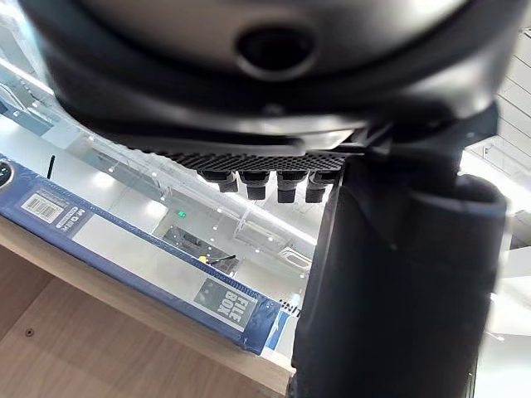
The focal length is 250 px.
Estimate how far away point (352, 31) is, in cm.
3.8
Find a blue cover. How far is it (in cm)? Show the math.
Position in the image: (26, 182)
Edge pixels: (120, 281), (146, 233)
Span in the image = sqrt((146 - 120)^2 + (281 - 233)^2) = 55 px
Actual span ≈ 3.8 cm
Depth = focal length * actual span / span in the image = 250 * 3.8 / 55 = 17.3 cm
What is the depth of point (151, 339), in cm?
42.8
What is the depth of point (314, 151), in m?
0.062
